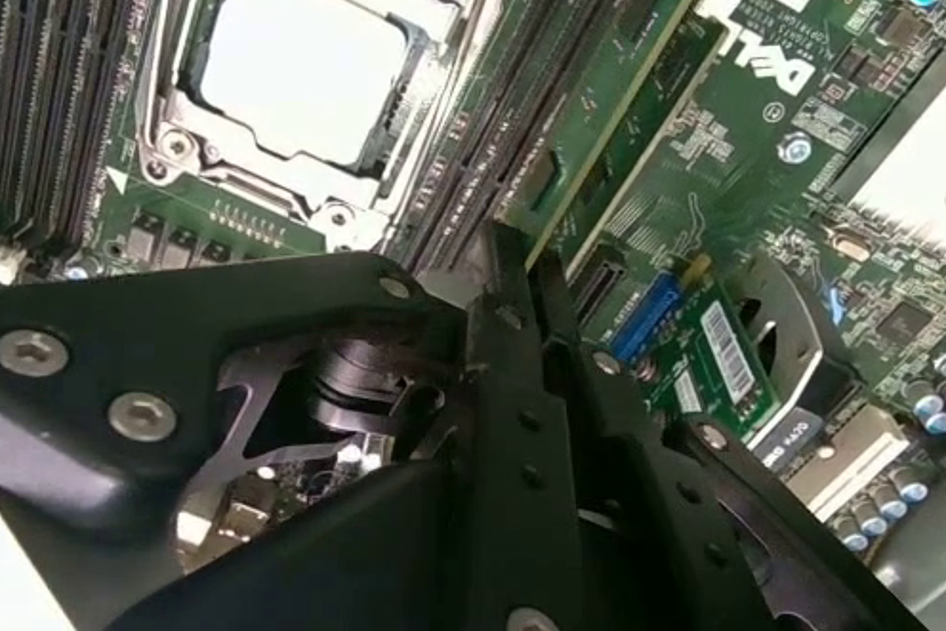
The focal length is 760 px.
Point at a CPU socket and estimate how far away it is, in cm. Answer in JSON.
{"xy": [321, 29], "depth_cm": 17.9}
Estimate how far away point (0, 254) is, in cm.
21.0
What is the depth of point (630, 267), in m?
0.216
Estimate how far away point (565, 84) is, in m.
0.188
